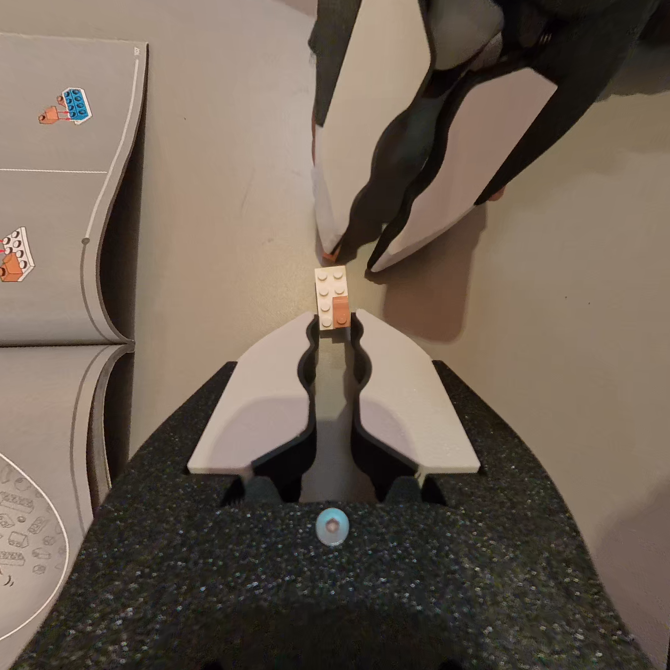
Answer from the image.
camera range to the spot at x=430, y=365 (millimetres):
93
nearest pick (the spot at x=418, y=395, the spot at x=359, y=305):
spot at x=418, y=395
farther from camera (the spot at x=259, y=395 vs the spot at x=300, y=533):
spot at x=259, y=395
